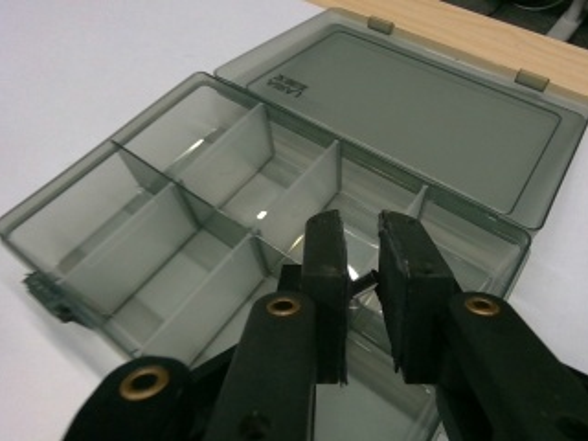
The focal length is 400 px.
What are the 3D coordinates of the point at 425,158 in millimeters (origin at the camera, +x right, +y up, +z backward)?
(77, 36, -227)

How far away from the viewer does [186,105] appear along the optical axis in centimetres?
23.3

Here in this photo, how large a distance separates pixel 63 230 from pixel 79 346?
58 millimetres

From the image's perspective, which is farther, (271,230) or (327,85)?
(327,85)

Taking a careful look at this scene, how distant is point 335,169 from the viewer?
0.21 metres

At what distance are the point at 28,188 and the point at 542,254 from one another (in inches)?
11.58

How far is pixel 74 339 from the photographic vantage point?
0.645 ft

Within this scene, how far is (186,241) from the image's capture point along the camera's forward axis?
218 mm

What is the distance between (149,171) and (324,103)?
11.5 centimetres

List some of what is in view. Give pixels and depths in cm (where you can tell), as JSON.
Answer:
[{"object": "small dark screw", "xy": [362, 282]}, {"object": "box", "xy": [214, 212], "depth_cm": 18.2}]

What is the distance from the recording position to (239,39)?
12.53 inches

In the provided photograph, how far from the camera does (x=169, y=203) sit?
0.19 meters

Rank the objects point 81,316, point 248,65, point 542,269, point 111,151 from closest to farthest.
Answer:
point 81,316, point 542,269, point 111,151, point 248,65

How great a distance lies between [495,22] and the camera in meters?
0.34

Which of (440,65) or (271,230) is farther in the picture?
(440,65)

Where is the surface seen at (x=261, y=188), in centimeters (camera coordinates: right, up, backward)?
(-1.8, 1.9, -23.5)

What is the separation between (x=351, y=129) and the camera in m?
0.24

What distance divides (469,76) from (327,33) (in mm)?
108
